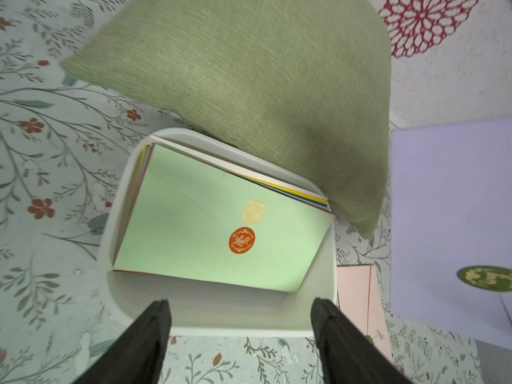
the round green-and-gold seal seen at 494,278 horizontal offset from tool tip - right 14.0 cm
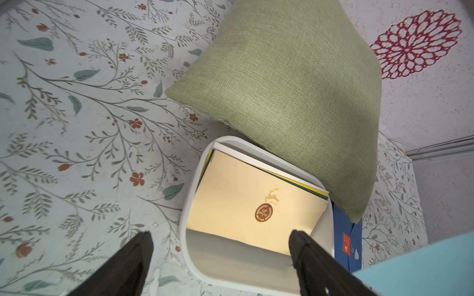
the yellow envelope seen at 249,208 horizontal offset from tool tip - right 3.0 cm
